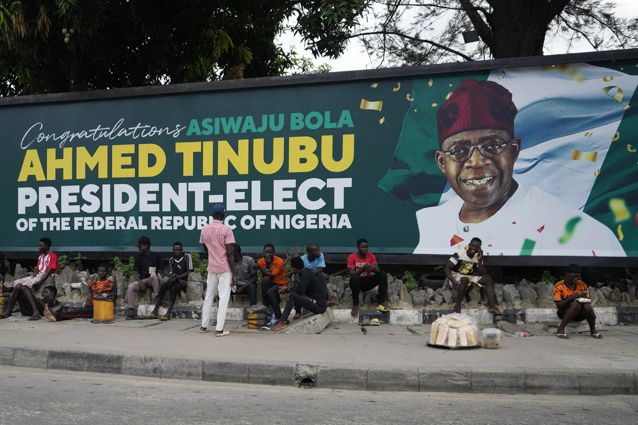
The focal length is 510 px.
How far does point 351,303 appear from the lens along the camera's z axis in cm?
841

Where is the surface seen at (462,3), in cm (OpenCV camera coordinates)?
(330, -483, 1184)

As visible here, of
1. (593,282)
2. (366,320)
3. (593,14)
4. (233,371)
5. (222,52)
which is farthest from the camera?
(222,52)

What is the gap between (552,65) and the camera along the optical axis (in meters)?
8.41

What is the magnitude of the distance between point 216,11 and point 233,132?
644 centimetres

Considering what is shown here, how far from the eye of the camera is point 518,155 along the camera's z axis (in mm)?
8500

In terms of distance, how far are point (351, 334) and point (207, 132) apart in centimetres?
483

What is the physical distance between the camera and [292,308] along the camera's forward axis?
25.1ft

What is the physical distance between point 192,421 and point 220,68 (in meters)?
15.5

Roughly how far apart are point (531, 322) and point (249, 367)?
187 inches

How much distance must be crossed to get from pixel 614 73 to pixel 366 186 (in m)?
4.37

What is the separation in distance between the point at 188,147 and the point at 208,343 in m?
4.52

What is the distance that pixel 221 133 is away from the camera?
9.69m

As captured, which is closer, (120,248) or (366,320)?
(366,320)

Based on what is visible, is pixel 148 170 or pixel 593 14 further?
pixel 593 14

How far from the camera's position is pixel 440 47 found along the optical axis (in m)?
13.1

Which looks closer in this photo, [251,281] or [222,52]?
[251,281]

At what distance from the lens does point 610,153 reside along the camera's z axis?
27.0 ft

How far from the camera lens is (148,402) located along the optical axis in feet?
14.6

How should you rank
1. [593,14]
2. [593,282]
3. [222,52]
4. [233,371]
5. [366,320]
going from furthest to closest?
[222,52] > [593,14] > [593,282] > [366,320] > [233,371]

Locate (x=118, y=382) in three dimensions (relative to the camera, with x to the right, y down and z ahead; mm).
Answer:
(-2042, 1727, 5227)

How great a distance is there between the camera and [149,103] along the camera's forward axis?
9984 millimetres

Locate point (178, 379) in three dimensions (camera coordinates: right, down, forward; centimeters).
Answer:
(-150, 178, 546)
